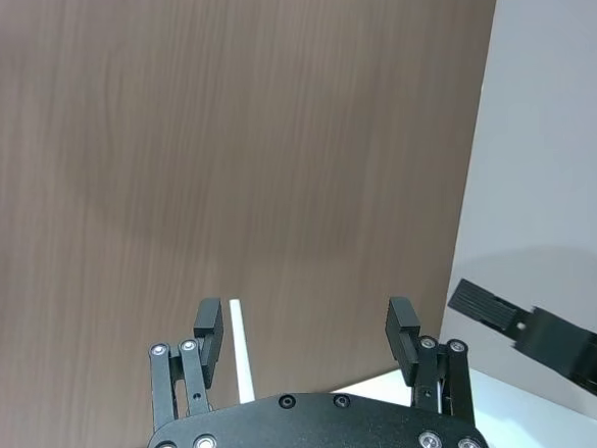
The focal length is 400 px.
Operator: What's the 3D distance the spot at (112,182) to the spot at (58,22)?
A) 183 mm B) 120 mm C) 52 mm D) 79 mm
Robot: B
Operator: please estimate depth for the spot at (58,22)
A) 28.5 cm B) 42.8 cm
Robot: A
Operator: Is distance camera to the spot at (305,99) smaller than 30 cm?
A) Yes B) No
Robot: B
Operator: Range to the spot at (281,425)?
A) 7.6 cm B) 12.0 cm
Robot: B
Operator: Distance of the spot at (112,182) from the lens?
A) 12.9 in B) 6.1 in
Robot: A
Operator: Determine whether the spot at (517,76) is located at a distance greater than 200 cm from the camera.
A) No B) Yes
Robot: A
